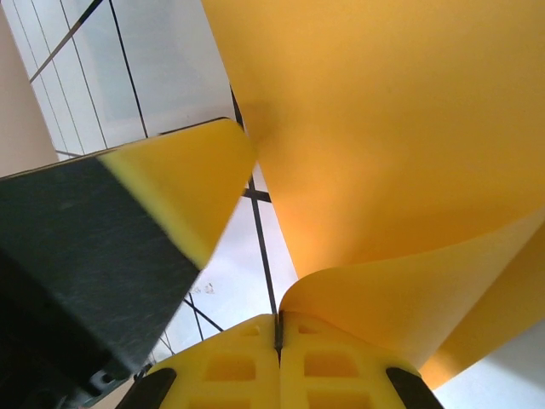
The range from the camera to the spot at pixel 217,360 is 7.0 cm.
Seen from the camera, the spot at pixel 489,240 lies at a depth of 6.7 cm.
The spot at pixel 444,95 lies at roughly 6.8 cm from the camera.
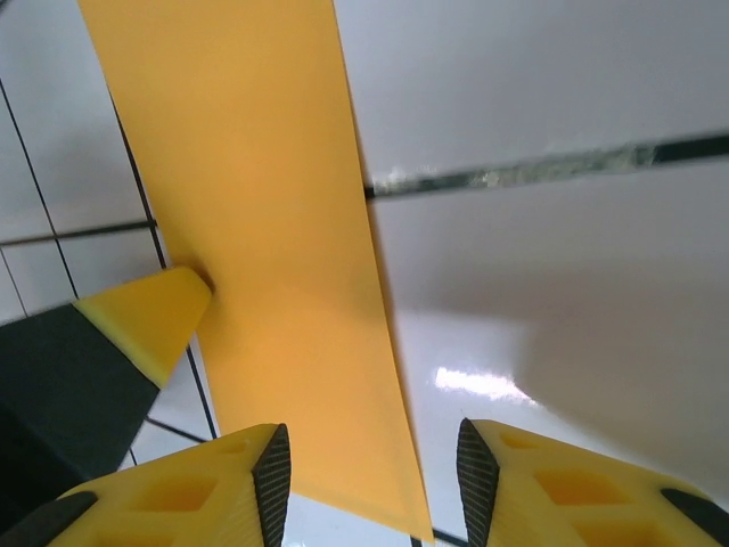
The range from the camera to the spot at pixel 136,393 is 13.1 cm.
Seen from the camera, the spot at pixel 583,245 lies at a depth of 8.4 cm.
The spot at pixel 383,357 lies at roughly 12.2 cm from the camera.
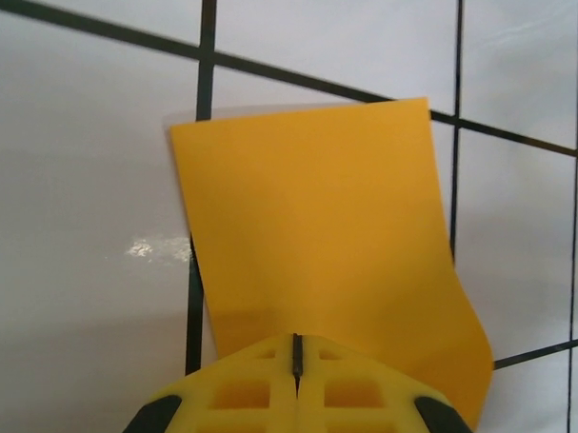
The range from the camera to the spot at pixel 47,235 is 7.9 cm.
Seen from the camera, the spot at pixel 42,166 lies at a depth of 7.9 cm.
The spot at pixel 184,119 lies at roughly 9.3 cm from the camera.
